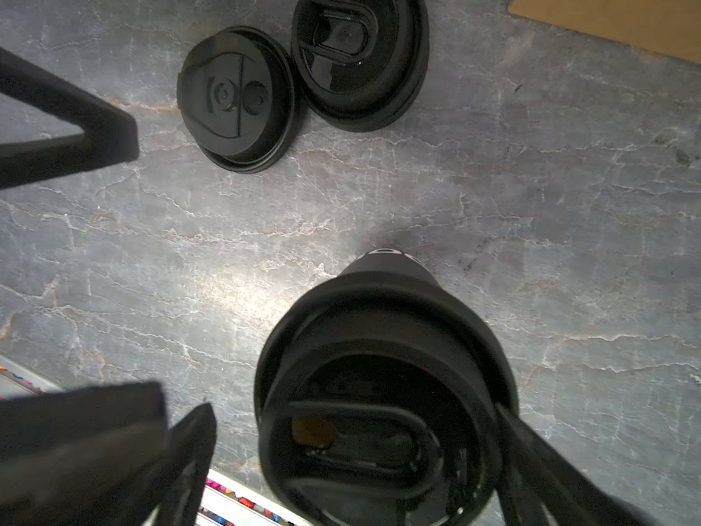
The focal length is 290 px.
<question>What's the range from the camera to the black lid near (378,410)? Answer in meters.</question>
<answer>About 0.086 m</answer>
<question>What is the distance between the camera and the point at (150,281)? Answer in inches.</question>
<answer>About 9.9 in</answer>
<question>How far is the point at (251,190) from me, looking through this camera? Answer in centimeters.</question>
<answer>About 22.6 cm</answer>
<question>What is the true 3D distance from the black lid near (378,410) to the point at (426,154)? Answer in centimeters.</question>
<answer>About 16.8 cm</answer>
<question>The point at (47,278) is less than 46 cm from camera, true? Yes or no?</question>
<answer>Yes</answer>
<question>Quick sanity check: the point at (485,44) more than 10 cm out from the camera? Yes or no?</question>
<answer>Yes</answer>
